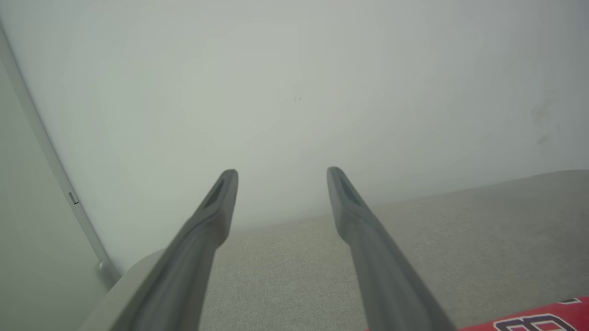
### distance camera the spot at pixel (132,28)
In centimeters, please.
Close to 51.1 centimetres.

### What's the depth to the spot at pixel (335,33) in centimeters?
The spot at pixel (335,33) sits about 54.7 centimetres away.

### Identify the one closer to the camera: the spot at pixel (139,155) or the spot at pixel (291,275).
The spot at pixel (291,275), by the look of it.

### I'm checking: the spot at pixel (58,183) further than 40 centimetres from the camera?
yes

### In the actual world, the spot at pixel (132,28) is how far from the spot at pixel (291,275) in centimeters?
About 63.1 centimetres, straight-line.

